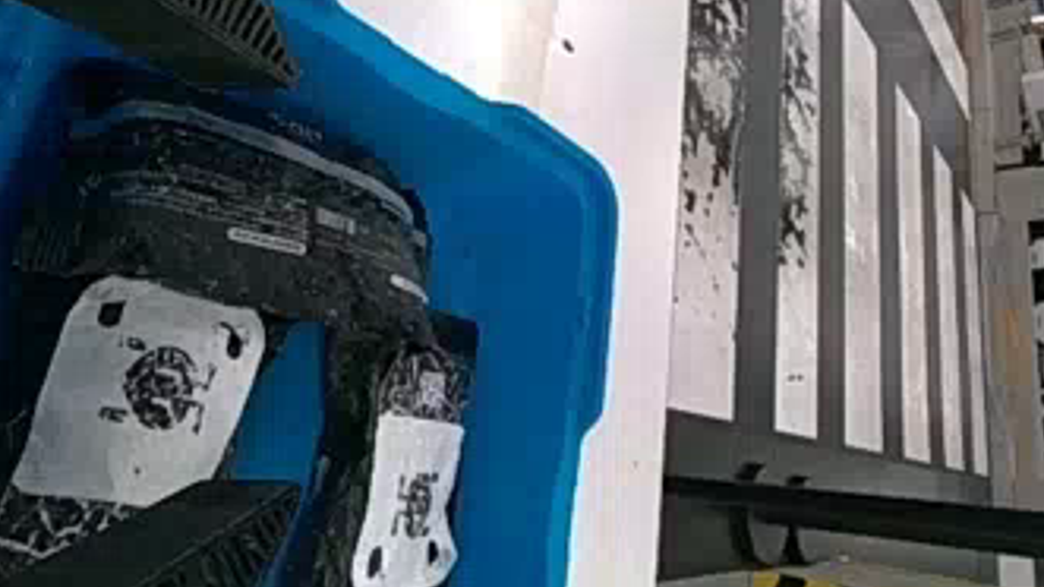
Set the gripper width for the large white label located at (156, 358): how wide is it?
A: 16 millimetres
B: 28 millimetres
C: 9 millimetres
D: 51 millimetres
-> D: 51 millimetres
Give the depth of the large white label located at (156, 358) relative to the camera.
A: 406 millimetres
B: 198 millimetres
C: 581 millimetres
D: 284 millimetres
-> B: 198 millimetres
